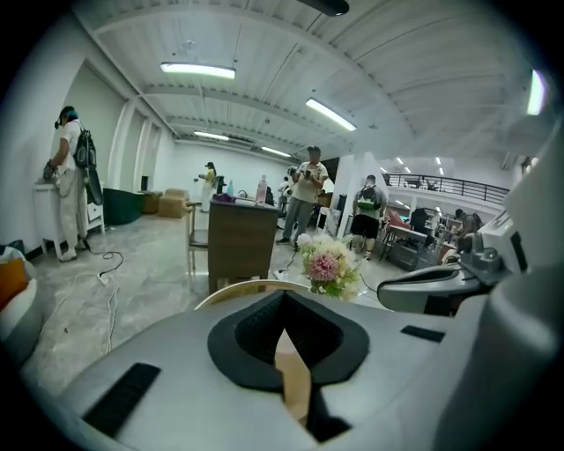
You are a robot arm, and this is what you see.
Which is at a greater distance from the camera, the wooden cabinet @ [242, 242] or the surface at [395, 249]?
the surface at [395, 249]

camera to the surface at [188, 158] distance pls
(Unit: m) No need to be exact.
4.00m

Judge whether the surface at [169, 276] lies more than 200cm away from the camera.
no

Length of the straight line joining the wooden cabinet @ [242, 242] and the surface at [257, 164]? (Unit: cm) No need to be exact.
486cm

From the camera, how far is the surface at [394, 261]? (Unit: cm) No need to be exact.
228cm

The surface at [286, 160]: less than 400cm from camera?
no

